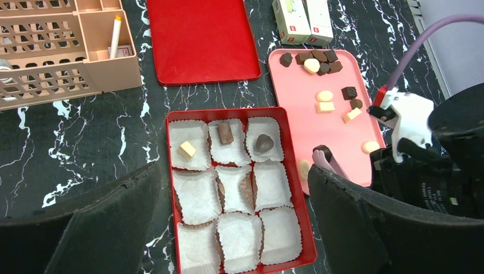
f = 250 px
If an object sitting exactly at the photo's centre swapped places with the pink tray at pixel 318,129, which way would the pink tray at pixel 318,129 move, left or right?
left
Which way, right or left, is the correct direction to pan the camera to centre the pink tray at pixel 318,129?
right
